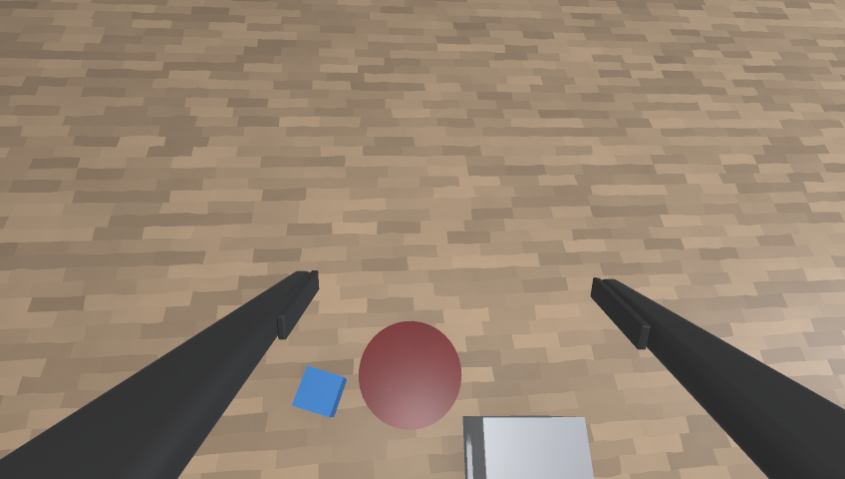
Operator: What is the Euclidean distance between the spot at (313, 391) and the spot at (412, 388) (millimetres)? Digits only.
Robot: 84
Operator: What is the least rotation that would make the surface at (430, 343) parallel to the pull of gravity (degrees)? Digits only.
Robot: 90
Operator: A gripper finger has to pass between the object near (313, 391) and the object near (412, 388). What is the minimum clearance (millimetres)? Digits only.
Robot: 10
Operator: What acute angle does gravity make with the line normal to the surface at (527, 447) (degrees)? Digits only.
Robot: 0
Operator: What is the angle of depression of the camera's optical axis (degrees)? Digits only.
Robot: 66
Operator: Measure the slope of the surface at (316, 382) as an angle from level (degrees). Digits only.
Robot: 0
